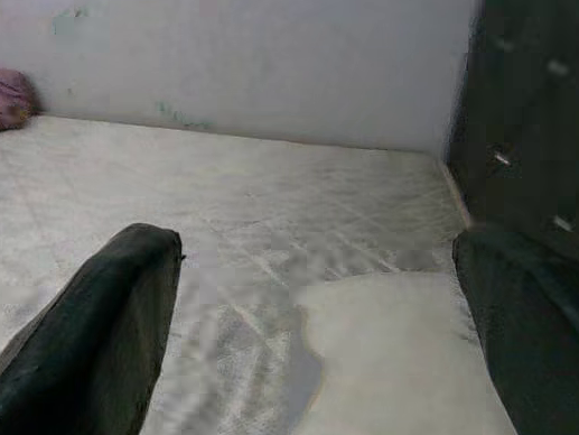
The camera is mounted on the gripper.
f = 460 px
The camera is separated from the spot at pixel (x=568, y=220) by 57.0 cm.
Seen from the camera, the pillow at pixel (x=401, y=371) lies at a depth of 39.6 cm.
As far as I can tell, the spot at pixel (x=319, y=229) is 90.1 cm from the camera.
